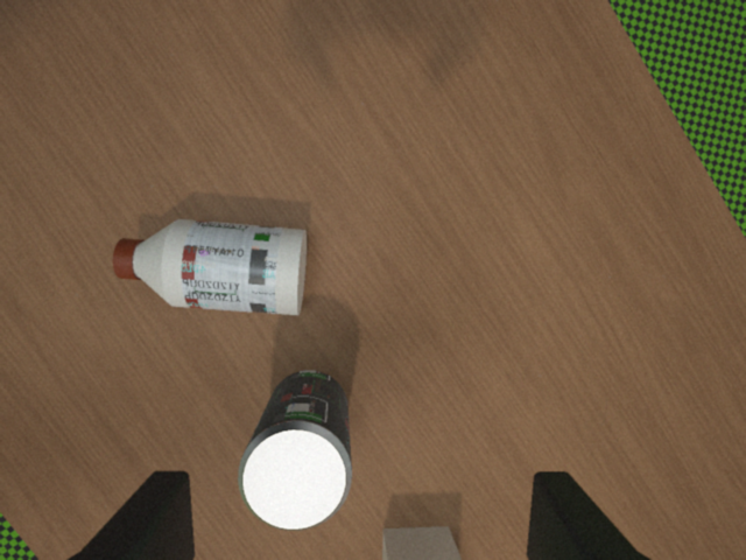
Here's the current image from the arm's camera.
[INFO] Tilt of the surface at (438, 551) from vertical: 0 degrees
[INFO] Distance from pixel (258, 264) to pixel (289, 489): 5.6 inches
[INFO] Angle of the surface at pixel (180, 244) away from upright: 64 degrees
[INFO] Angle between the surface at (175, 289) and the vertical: 57 degrees
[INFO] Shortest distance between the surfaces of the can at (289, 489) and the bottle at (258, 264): 2.0 inches
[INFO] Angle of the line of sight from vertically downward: 5 degrees
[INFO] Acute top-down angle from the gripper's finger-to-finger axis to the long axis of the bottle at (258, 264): 4 degrees
